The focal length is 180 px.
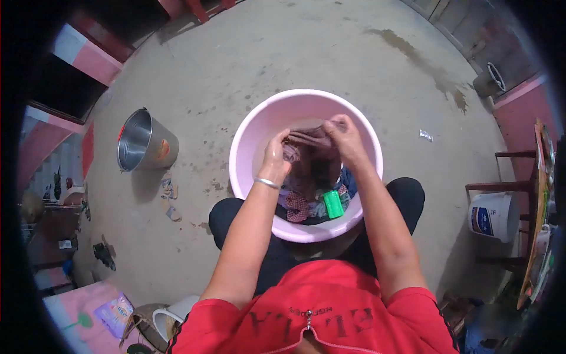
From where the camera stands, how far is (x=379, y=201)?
0.322 m

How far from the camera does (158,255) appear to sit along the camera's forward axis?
68.7 centimetres

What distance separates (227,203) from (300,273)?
0.246 m

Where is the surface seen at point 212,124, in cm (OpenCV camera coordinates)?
(-43.5, -30.5, 87.0)

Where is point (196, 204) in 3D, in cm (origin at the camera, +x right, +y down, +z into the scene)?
(-51.1, 12.3, 85.5)

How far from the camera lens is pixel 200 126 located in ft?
2.850

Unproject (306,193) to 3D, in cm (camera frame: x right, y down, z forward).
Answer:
(5.0, 4.4, 68.0)

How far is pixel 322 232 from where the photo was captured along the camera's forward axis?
604 mm

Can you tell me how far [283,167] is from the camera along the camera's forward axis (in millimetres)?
399

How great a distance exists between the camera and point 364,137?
2.029 feet

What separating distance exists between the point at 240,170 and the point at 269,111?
253 millimetres

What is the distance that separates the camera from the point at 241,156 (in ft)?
2.174

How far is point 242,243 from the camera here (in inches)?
12.58

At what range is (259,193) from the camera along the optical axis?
1.204 ft
